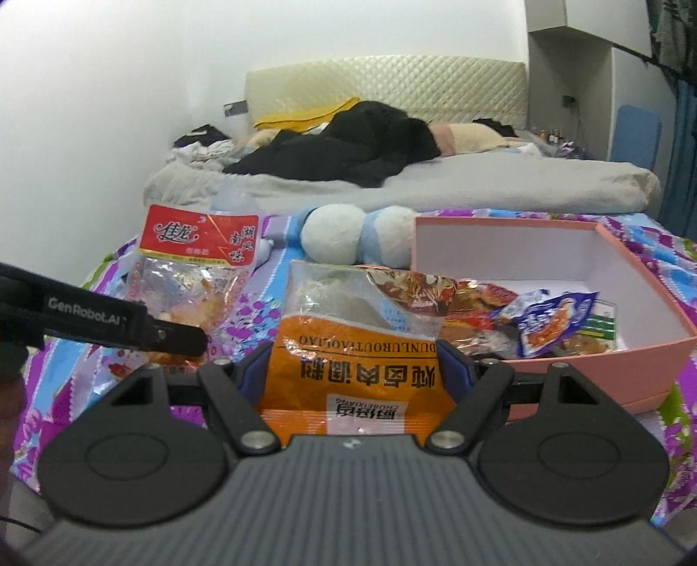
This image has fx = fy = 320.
How far off is the grey duvet seen at (479,183) from whoever took this picture? In inches, please.
29.9
At what distance from the camera does point (157,126) appear? In inches, please.
59.5
Please identify which of point (532,396) and point (489,169) is nearest the camera.
point (532,396)
